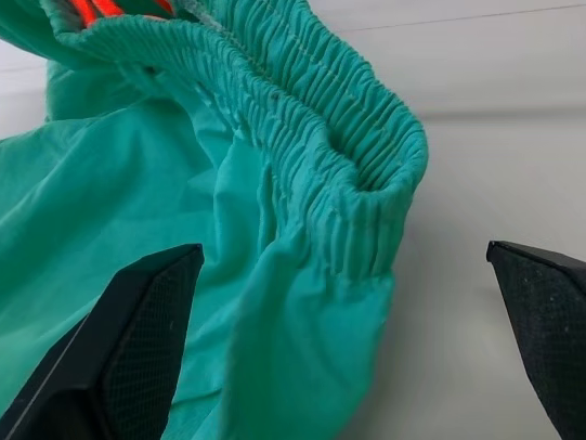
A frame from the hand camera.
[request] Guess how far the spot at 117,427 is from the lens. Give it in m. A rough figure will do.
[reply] 0.06 meters.
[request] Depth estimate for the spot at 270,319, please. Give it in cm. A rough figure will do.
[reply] 9 centimeters.
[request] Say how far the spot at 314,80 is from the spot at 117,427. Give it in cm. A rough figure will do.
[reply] 9 centimeters.
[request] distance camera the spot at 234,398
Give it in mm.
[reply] 89 millimeters.
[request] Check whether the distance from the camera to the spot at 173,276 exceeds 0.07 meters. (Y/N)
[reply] Y.
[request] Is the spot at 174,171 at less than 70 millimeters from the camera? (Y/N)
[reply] N.
